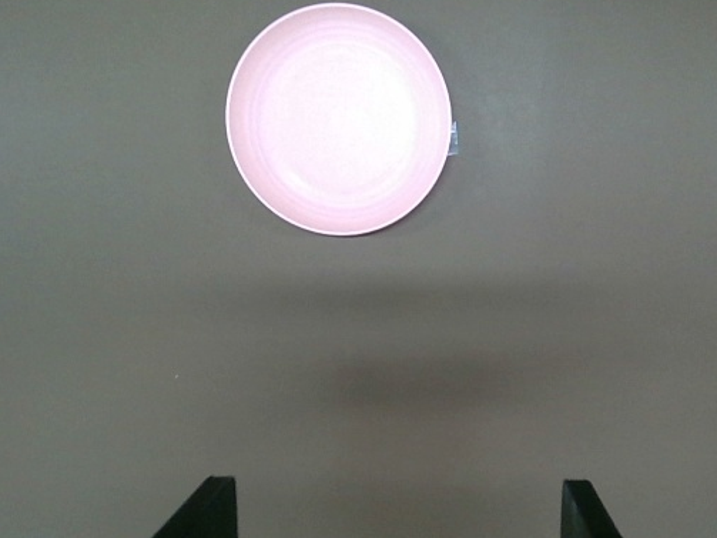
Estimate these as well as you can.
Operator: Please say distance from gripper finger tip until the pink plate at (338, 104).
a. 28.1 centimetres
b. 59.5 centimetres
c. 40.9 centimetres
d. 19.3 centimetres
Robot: c
